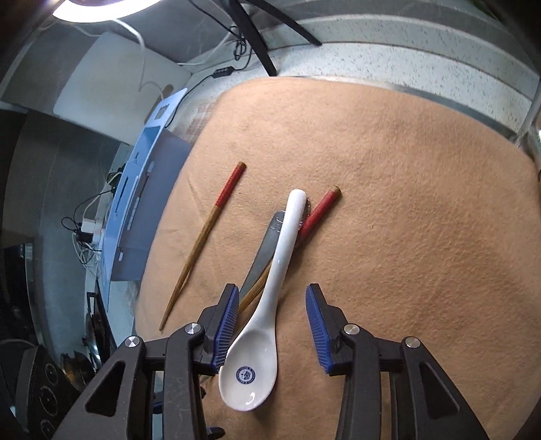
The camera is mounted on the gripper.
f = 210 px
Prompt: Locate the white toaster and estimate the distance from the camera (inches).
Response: I'd need a view that shows the white toaster, and this one doesn't.

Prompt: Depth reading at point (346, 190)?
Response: 5.2 in.

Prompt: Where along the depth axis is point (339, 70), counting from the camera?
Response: 7.8 in.

